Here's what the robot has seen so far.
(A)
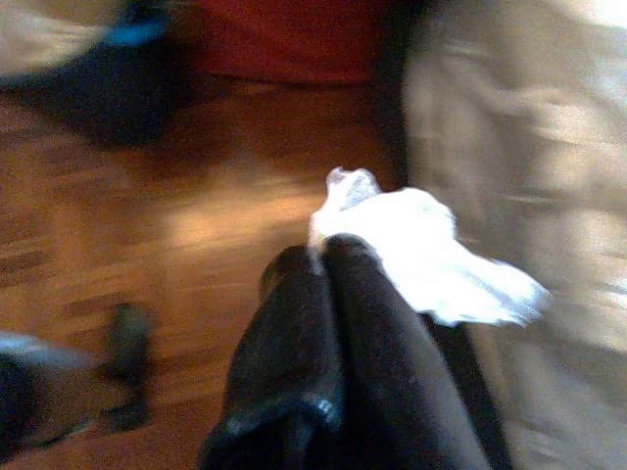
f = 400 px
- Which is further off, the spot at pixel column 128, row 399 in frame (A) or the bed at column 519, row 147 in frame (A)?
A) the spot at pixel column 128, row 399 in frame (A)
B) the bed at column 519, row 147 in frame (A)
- A
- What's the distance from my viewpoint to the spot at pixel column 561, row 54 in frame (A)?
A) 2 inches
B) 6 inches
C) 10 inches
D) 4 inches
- C
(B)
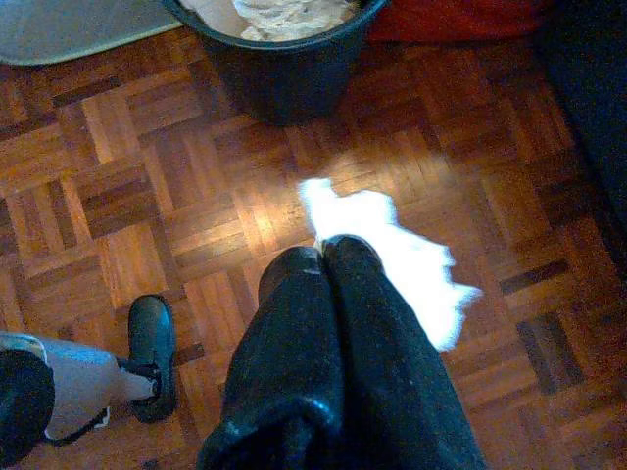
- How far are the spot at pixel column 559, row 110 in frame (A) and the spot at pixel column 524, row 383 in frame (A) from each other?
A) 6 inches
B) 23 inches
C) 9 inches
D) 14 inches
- C
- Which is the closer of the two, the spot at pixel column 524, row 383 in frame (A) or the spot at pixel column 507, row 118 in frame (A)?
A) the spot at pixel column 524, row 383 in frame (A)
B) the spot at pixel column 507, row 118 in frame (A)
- B
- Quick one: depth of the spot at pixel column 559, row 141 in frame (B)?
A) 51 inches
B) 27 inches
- B
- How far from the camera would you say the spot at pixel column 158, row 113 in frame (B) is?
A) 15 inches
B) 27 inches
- B
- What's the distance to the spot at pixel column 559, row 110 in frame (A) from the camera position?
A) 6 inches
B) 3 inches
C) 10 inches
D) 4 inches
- C
